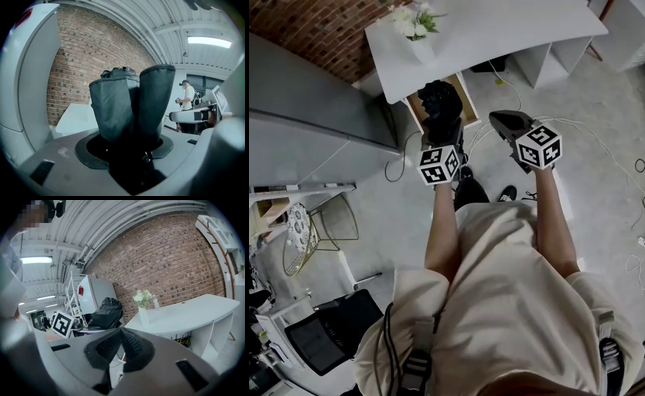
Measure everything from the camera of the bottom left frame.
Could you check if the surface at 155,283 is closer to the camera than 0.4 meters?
no

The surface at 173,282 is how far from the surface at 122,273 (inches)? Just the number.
35.4

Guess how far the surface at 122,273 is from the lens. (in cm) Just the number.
108.7

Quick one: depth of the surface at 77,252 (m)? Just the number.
1.100

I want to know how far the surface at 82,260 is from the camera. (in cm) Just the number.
137.2

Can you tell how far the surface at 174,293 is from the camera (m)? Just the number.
0.680

